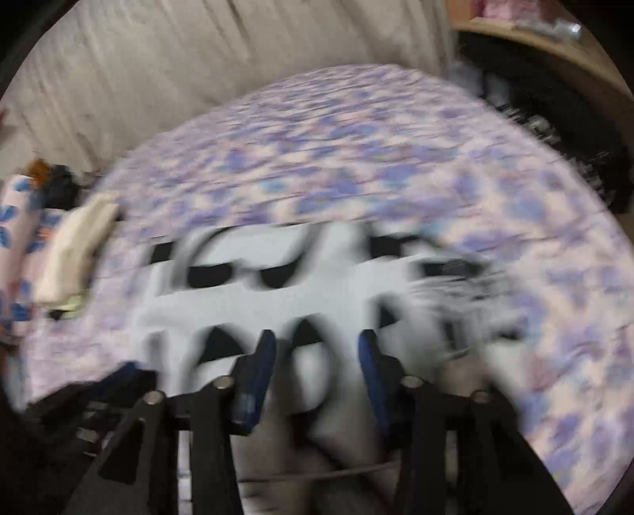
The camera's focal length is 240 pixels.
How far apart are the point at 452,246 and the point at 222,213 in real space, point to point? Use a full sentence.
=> A straight line from the point at 452,246 to the point at 222,213 would be 0.280 m long.
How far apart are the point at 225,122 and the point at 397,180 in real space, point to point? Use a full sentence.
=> A straight line from the point at 225,122 to the point at 397,180 would be 0.576 m long.
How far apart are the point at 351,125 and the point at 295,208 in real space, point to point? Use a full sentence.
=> A straight line from the point at 351,125 to the point at 295,208 would be 0.231 m long.
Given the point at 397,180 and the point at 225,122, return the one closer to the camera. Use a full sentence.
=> For the point at 397,180 versus the point at 225,122, closer to the camera is the point at 397,180.
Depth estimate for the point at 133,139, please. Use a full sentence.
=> Seen from the camera, the point at 133,139 lies at a depth of 0.885 m.
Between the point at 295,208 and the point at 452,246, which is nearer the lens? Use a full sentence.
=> Checking the point at 452,246 against the point at 295,208, the one with less depth is the point at 452,246.
